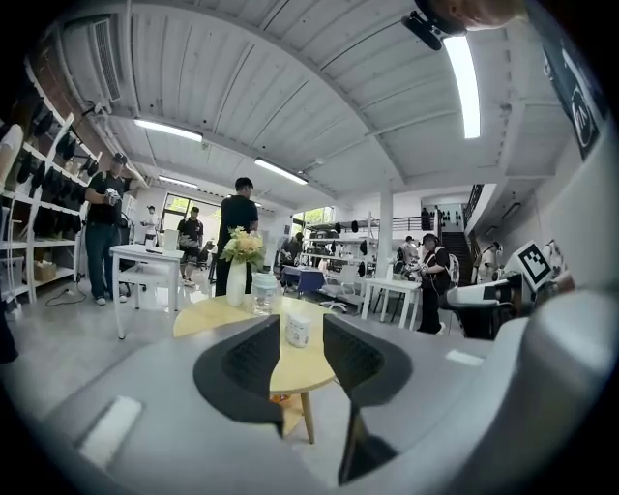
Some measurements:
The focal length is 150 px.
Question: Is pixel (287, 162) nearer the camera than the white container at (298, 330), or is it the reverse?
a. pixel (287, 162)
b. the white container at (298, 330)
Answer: b

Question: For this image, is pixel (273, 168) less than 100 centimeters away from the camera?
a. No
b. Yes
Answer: a

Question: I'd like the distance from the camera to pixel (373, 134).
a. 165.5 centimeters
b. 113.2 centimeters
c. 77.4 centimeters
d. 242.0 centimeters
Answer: a

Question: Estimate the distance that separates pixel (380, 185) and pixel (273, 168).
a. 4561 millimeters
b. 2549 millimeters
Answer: b

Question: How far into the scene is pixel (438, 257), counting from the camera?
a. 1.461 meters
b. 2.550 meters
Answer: a

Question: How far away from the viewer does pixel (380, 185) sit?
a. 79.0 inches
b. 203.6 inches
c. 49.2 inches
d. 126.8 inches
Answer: d

